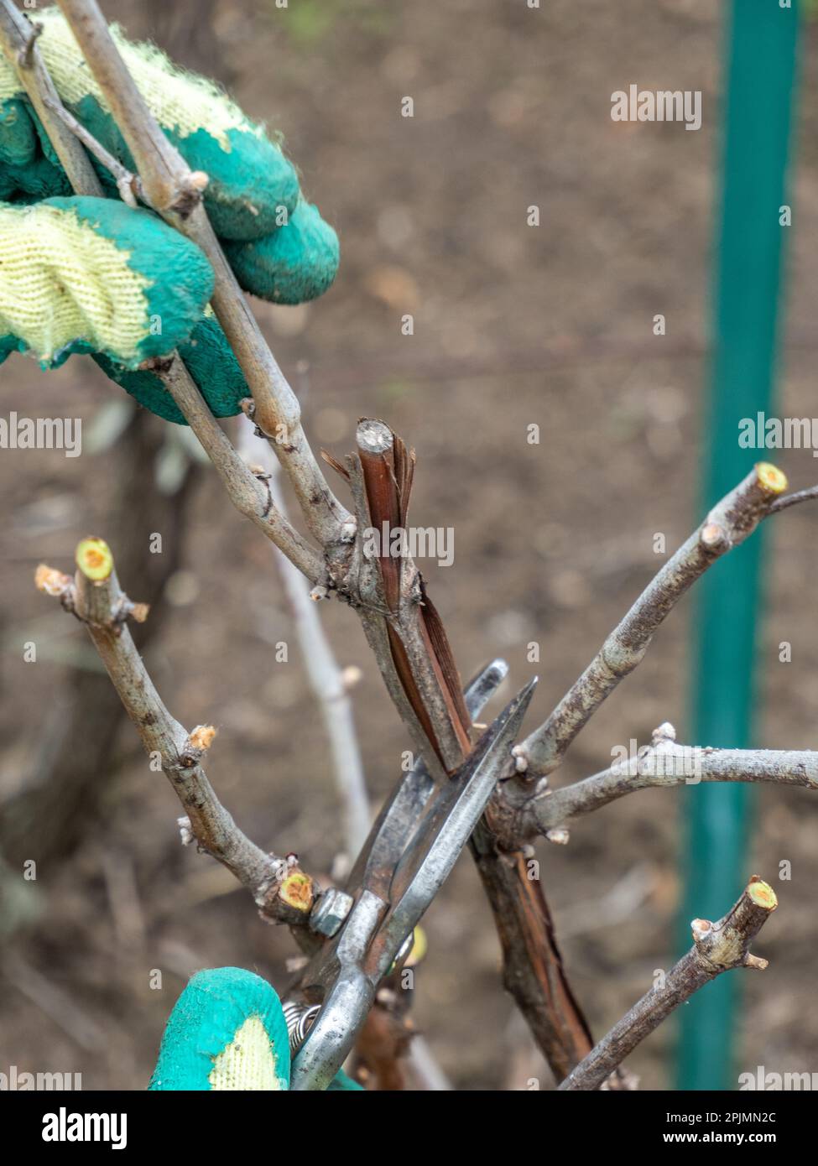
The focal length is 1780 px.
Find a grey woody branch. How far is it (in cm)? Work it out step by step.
Pixel: (172, 737)
Edges: (77, 548), (287, 923)
Apparent span = sqrt((287 - 77)**2 + (923 - 548)**2) = 430 px
True span ~ 10.2 cm
Depth = focal length * true span / apparent span = 1780 * 10.2 / 430 = 42.2 cm
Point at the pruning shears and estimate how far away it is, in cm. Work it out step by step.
Pixel: (398, 884)
Edges: (289, 1087), (507, 667)
Apparent span = sqrt((507 - 289)**2 + (1087 - 667)**2) = 473 px
True span ~ 11.8 cm
Depth = focal length * true span / apparent span = 1780 * 11.8 / 473 = 44.4 cm
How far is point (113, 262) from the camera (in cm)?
39.8
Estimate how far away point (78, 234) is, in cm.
40.4
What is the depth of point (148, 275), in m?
0.391
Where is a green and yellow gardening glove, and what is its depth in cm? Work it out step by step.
Pixel: (227, 1038)
Edges: (164, 1028), (358, 1085)
Apparent span = sqrt((358 - 164)**2 + (1085 - 1028)**2) = 202 px
True span ~ 4.7 cm
Depth = focal length * true span / apparent span = 1780 * 4.7 / 202 = 41.4 cm
